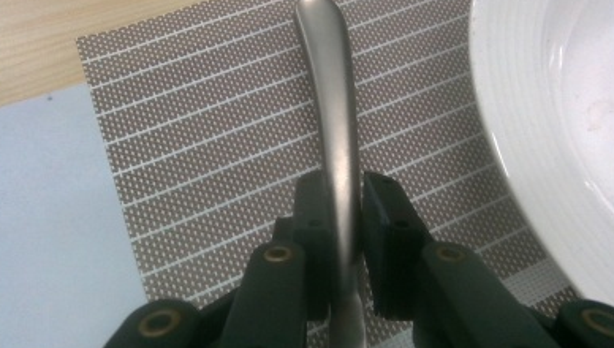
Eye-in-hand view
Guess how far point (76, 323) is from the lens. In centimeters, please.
Maybe 10.8 centimeters.
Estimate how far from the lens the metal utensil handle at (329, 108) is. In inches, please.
It's 4.1 inches away.
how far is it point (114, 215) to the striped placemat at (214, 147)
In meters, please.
Just about 0.041 meters.
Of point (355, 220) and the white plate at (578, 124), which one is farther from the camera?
The white plate at (578, 124) is further.
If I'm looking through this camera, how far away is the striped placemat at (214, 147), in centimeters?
12.8 centimeters.
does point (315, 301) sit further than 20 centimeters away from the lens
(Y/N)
N
